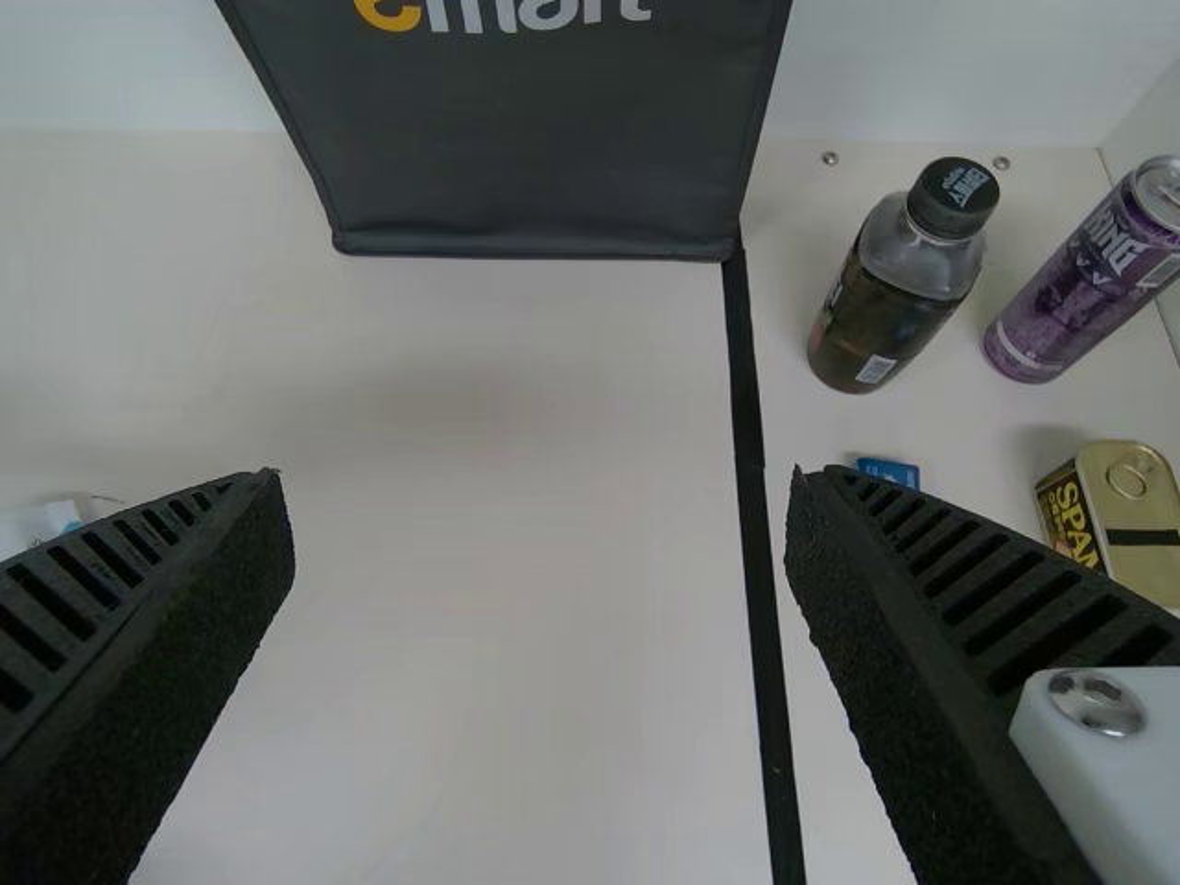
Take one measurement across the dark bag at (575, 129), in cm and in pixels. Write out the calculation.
Real size ≈ 28.9 cm
Edges: (288, 129), (758, 129)
Size in the image = 758 - 288 = 470 px
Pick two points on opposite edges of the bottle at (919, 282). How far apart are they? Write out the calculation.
Real size ≈ 6.5 cm
Edges: (853, 249), (960, 303)
Size in the image = √((960 - 853)² + (303 - 249)²) = 120 px
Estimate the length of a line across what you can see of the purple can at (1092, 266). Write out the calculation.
Real size ≈ 5.5 cm
Edges: (1066, 243), (1138, 308)
Size in the image = √((1138 - 1066)² + (308 - 243)²) = 97 px
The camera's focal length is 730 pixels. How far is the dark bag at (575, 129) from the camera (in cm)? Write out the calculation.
Distance = focal length × real size / size in the image = 730 × 28.9 / 470 = 44.9 cm
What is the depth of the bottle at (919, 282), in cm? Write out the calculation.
Distance = focal length × real size / size in the image = 730 × 6.5 / 120 = 39.5 cm
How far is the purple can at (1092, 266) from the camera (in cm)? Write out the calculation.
Distance = focal length × real size / size in the image = 730 × 5.5 / 97 = 41.4 cm
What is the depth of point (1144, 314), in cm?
53.1
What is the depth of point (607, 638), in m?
0.43
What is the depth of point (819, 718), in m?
0.41
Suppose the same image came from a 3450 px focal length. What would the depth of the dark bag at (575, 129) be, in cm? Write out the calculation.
Distance = focal length × real size / size in the image = 3450 × 28.9 / 470 = 212.1 cm
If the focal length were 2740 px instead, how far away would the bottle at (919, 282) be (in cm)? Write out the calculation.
Distance = focal length × real size / size in the image = 2740 × 6.5 / 120 = 148.4 cm
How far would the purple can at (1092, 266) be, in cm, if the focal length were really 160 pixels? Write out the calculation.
Distance = focal length × real size / size in the image = 160 × 5.5 / 97 = 9.1 cm
